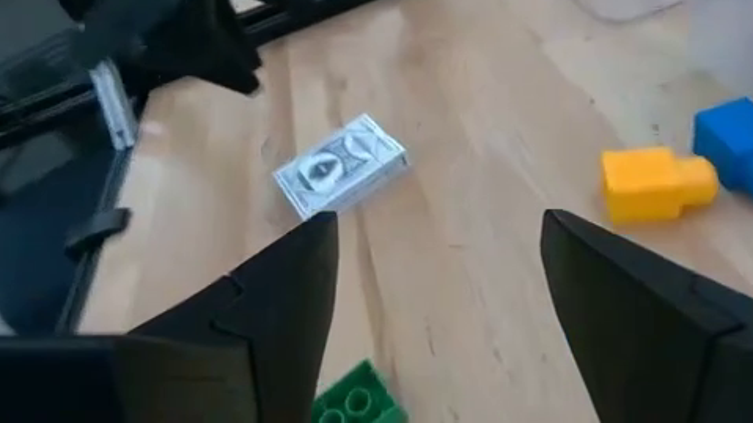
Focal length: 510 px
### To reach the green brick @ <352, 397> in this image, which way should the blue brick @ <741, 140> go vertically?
Down.

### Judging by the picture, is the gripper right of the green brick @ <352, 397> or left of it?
Right.

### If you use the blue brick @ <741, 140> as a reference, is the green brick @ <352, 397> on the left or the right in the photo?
Left.

